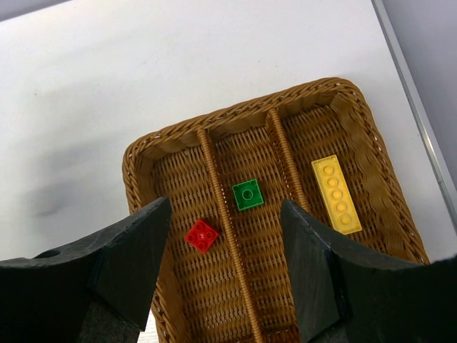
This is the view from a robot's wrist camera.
Query: Are my finger tips less than 98 millimeters off from the red brick? Write 1 for yes and 0 for no.
Result: 0
Query: Which way is the yellow plate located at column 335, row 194 from the gripper, left or right?
Result: Right
Query: Estimate how much forward motion is left before the fingertips draw even with the yellow plate.
Result: 115 millimeters
